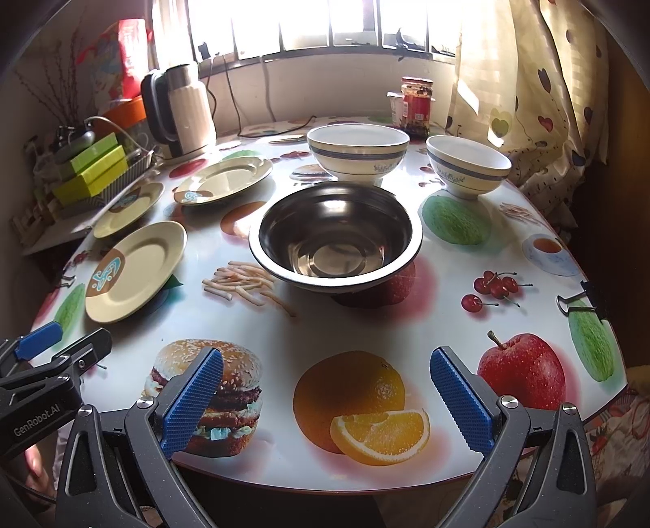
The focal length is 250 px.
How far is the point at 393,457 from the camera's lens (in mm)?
104

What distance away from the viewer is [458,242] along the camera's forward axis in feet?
0.703

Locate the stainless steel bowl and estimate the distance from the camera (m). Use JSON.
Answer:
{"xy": [335, 238], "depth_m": 0.221}

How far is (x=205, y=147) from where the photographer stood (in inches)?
18.76

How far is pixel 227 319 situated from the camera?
0.175 m

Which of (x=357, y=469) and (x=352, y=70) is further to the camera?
(x=352, y=70)

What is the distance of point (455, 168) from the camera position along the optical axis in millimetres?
222

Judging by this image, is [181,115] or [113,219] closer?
[113,219]

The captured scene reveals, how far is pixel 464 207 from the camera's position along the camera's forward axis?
0.254m

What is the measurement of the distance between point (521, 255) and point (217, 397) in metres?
0.291

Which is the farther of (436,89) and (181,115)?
(436,89)

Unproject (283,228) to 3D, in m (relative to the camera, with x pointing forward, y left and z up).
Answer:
(0.208, 0.035, 0.040)

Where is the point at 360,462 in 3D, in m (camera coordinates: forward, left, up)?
(0.105, -0.019, -0.099)

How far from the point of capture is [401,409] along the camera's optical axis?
0.123m

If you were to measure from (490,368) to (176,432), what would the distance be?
0.174 m

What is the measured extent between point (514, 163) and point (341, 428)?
2.181 feet

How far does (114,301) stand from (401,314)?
27.1cm

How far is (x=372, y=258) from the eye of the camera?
0.202m
